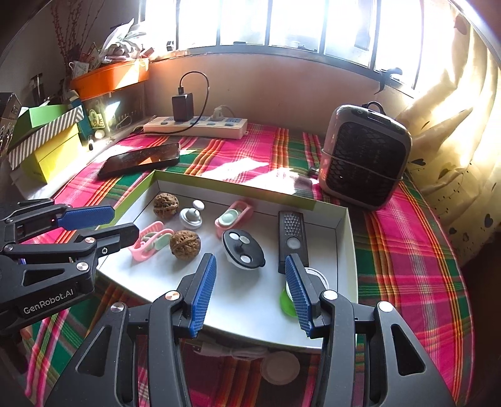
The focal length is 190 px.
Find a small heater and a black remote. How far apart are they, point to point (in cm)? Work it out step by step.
Small heater: pixel (366, 150), depth: about 19.5 cm
Black remote: pixel (291, 224), depth: about 18.6 cm
Difference across the image: about 13.2 cm
Depth difference = 19.5 - 18.6 = 0.9 cm
Total distance = sqrt(difference across the image^2 + depth difference^2) = sqrt(13.2^2 + 0.9^2) = 13.2 cm
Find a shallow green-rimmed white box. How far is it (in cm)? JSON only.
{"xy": [244, 306], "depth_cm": 14.7}
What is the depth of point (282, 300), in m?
0.148
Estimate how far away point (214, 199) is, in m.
0.229
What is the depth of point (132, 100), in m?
0.443
